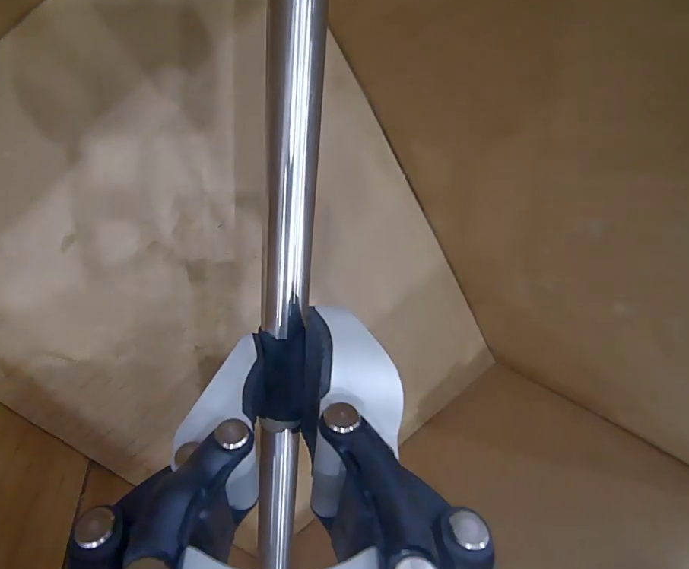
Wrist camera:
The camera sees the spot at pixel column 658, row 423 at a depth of 167 mm.
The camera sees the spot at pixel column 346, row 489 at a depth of 79 mm.
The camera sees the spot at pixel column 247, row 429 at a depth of 79 mm.
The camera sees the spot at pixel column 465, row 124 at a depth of 140 mm.
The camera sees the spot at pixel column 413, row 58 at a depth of 137 mm.
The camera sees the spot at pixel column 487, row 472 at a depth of 213 mm.
